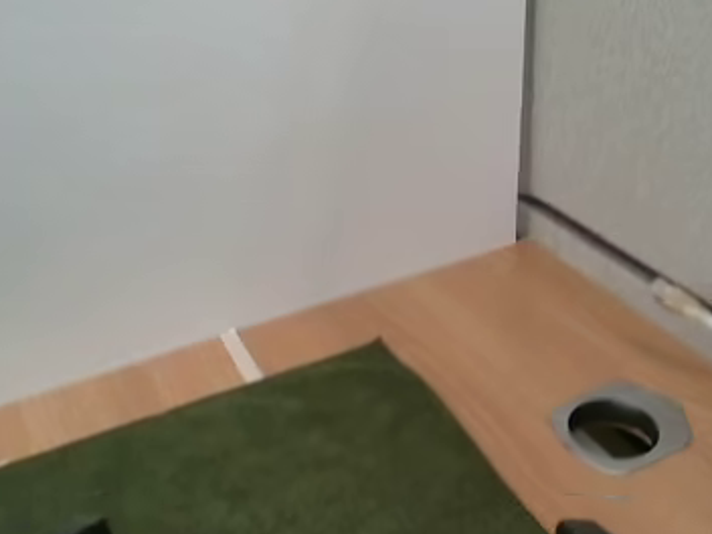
| more remote of the spot at (684, 464) and the spot at (318, 288) | the spot at (318, 288) |
| the spot at (427, 23) observed depth | 53.2 cm |
| the spot at (549, 265) distance from viewpoint | 61.9 cm |
